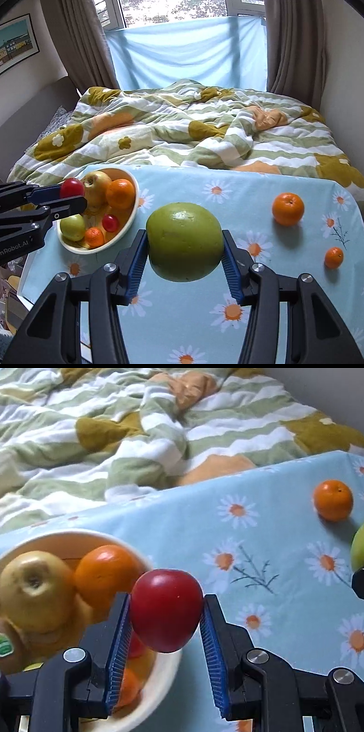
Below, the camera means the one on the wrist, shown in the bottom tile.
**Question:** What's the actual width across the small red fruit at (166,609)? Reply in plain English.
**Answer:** It measures about 1.1 in.

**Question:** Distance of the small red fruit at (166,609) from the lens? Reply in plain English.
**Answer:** That's 4.1 in.

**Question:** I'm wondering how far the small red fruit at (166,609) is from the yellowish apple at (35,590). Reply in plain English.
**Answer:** That's roughly 5.8 in.

